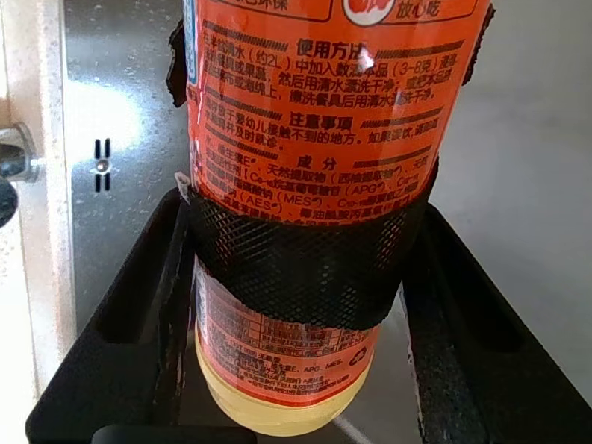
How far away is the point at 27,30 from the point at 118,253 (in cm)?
20.3

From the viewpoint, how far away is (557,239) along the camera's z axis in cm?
33.2

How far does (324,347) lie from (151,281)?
44 millimetres

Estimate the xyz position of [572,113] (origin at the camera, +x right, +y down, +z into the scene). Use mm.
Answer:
(167, -66, 311)

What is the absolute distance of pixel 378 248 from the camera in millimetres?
103

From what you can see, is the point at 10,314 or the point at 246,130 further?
the point at 10,314

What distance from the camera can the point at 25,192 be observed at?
42.4 cm

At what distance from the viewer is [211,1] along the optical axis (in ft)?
0.257

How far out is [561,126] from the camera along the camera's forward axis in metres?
0.317

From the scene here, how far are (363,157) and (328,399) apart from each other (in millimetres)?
73

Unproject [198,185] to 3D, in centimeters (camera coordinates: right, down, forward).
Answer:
(-2.2, -0.8, 10.5)

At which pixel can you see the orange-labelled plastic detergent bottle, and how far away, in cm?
(319,97), 8.0 cm

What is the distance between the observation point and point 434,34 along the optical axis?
7.8 centimetres

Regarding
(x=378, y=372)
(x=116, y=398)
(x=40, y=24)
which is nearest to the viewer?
(x=116, y=398)

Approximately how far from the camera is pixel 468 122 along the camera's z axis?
35.7 cm

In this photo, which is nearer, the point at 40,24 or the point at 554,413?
the point at 554,413

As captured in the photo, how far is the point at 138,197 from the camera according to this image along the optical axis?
0.431 meters

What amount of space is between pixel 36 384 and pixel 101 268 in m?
0.249
